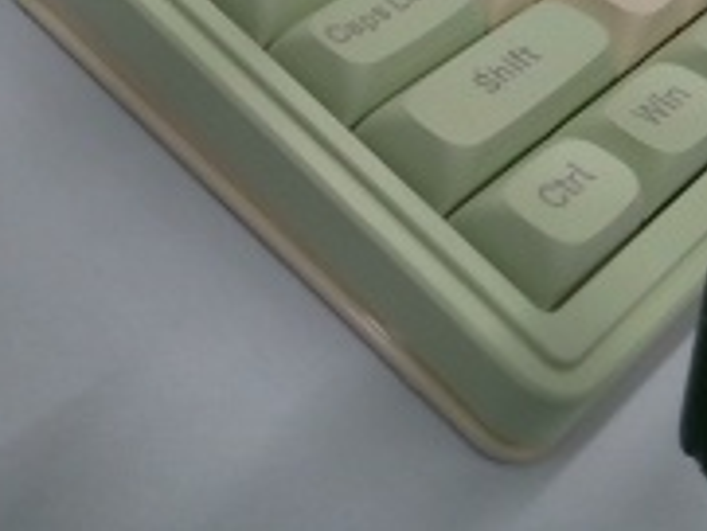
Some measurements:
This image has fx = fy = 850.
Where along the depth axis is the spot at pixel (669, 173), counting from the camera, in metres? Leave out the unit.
0.126
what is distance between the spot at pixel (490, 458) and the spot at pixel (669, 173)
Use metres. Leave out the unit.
0.047
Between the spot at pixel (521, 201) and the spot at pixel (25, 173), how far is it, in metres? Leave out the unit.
0.080
